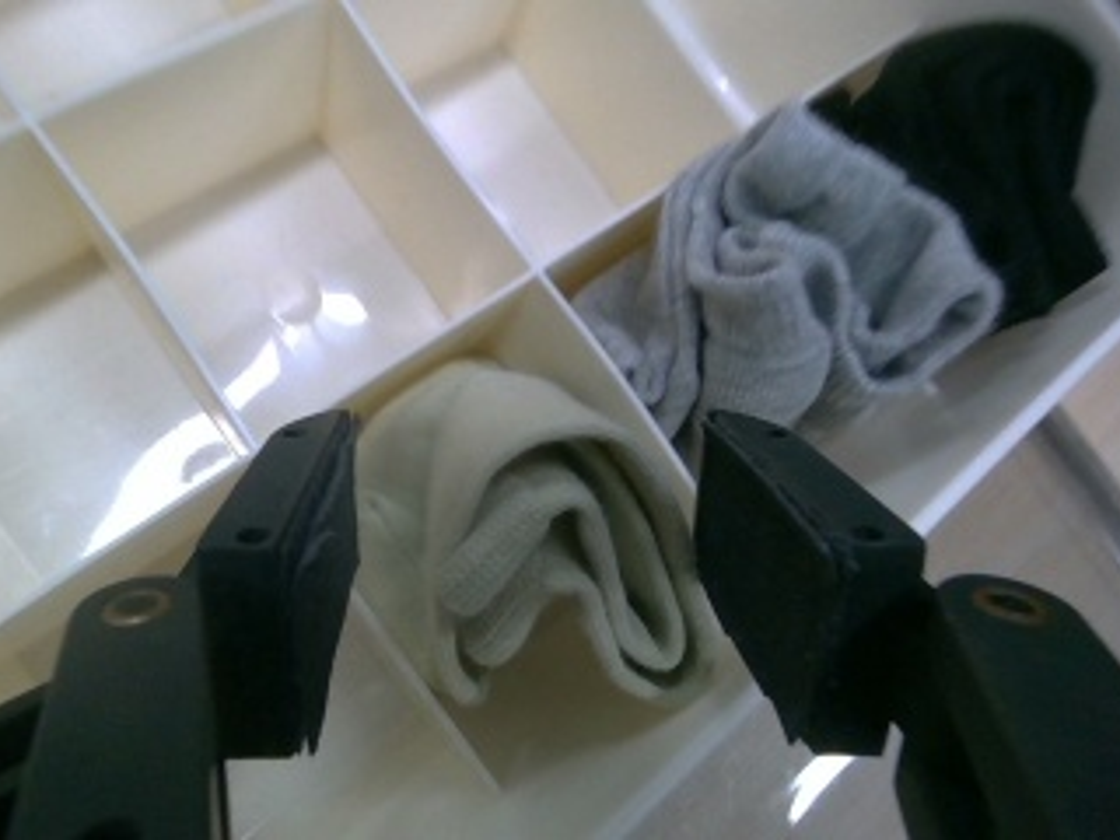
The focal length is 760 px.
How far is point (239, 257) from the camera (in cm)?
16.9
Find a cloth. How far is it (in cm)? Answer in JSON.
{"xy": [971, 110], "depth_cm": 14.2}
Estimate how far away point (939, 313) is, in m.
0.116
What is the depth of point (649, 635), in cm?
10.2
